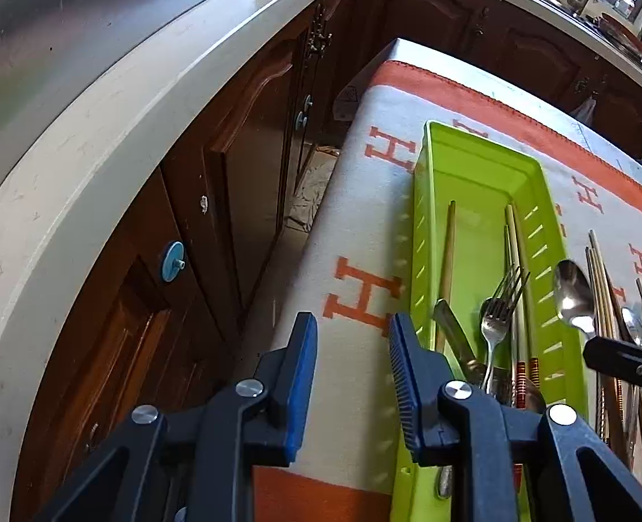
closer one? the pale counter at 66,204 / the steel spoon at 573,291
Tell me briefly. The pale counter.
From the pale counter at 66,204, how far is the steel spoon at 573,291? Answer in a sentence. I'd say 0.26m.
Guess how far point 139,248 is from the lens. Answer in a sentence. The depth is 0.22m.
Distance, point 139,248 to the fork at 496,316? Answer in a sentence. My estimate is 0.25m.
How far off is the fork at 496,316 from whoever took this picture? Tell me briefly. Somewhere near 0.21m.
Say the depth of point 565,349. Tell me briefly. Roughly 0.19m.
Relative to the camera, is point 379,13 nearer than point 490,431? No.
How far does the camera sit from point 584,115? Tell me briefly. About 0.76m from the camera.
